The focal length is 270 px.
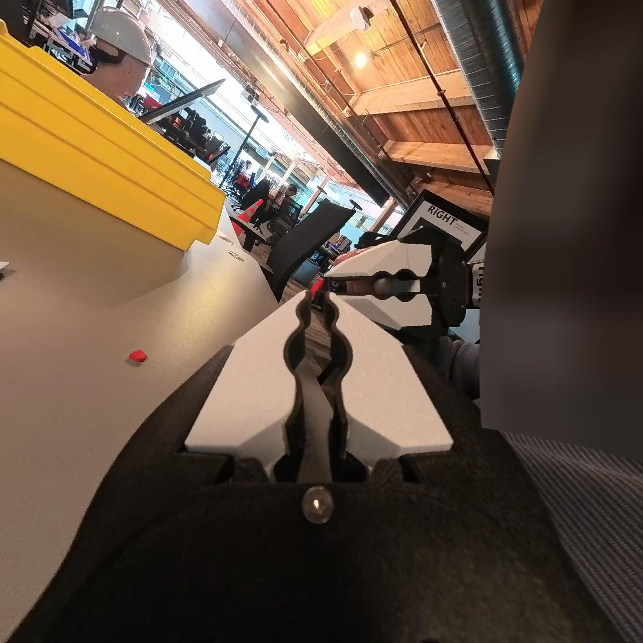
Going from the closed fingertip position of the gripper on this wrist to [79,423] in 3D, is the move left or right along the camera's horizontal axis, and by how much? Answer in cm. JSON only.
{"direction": "left", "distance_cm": 11.4}

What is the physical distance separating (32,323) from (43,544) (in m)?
0.118

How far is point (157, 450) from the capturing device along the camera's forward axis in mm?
63

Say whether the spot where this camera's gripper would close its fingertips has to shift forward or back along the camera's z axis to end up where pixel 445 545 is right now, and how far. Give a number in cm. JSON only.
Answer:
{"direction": "back", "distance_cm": 10.7}

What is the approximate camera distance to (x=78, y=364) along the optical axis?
149mm

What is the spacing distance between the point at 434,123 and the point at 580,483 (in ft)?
19.206

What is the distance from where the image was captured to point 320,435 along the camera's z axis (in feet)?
0.783

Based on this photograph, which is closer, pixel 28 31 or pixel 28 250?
pixel 28 250

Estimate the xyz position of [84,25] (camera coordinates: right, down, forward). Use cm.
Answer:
(-341.6, -426.7, 389.5)

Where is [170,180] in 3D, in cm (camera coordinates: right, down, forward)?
(-18.4, -17.1, 32.8)

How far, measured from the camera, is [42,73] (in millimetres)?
246

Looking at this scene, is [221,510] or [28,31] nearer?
[221,510]

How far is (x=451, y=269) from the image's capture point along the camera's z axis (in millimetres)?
231

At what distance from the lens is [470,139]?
14.065 ft

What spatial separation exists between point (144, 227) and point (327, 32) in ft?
17.619

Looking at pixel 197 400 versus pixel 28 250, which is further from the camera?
pixel 28 250

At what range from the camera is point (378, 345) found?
0.096 metres

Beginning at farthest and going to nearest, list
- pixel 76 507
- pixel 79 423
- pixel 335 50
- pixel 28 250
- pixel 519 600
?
pixel 335 50 > pixel 28 250 > pixel 79 423 > pixel 76 507 > pixel 519 600

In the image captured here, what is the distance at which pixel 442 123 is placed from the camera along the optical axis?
442.0 centimetres

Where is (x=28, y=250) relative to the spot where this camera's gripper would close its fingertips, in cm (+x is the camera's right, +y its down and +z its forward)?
(-21.2, -3.6, 4.3)

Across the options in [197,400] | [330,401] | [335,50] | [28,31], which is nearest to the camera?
[197,400]

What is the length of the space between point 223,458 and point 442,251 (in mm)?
221

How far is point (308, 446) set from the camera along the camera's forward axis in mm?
216

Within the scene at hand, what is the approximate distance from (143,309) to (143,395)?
94 mm

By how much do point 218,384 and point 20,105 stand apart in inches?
14.89

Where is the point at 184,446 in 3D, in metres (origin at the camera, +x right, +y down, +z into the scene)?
(-0.032, 0.030, 0.064)

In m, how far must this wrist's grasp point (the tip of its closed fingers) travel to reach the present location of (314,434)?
0.140
